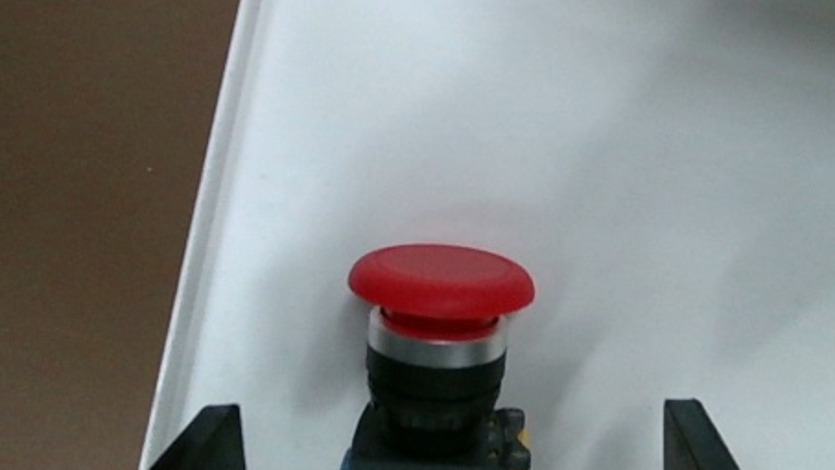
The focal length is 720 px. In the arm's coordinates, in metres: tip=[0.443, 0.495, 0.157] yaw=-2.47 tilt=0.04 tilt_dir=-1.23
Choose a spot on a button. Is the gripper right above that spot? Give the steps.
Button: pixel (435, 410)
Going straight down, the gripper lands at: (453, 413)
Gap right in the picture ~ -0.002 m
Gap up in the picture ~ 0.010 m
Picture right, in the arm's axes = (cos(yaw), sin(yaw)) = (cos(-2.47), sin(-2.47)) = (-0.783, -0.622)
Picture up, in the arm's axes = (-sin(yaw), cos(yaw)) = (0.622, -0.783)
Move = gap right * picture right + gap up * picture up = -0.002 * (-0.783, -0.622) + 0.010 * (0.622, -0.783) = (0.008, -0.007) m
Target = tip + move = (0.443, 0.495) + (0.008, -0.007) = (0.451, 0.488) m
Length of the move = sqrt(0.008**2 + (-0.007)**2) = 0.011 m
Lined up (within 0.02 m)? 0.011 < 0.02, so yes
